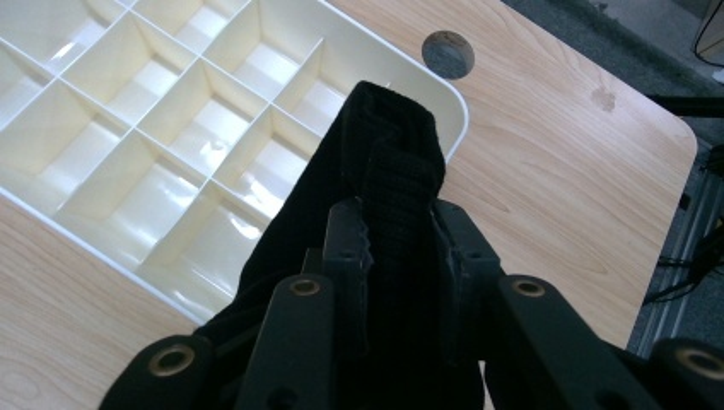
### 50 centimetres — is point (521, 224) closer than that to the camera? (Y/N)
Y.

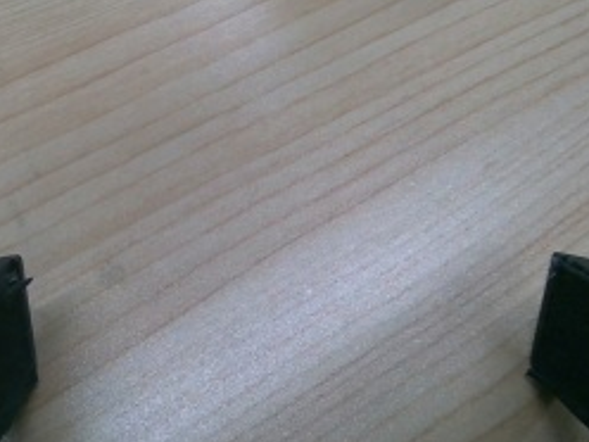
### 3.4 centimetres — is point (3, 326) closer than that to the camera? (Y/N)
N.

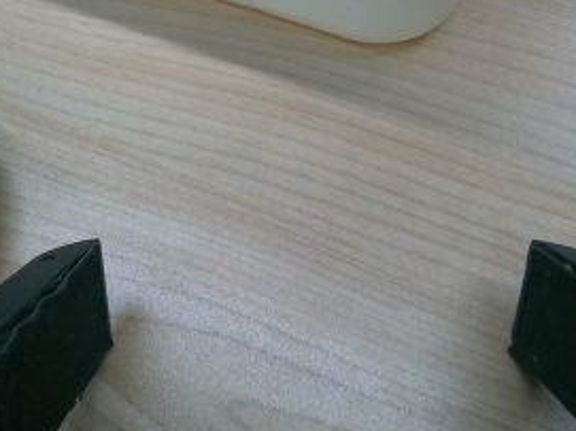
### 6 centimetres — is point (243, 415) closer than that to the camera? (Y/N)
N.

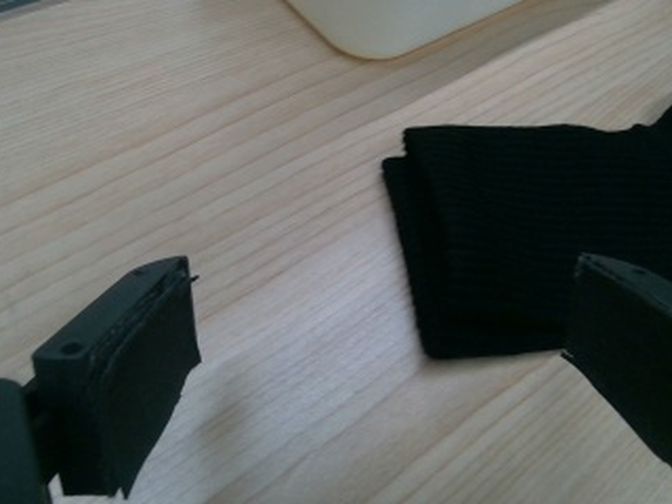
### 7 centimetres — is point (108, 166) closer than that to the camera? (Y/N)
N.

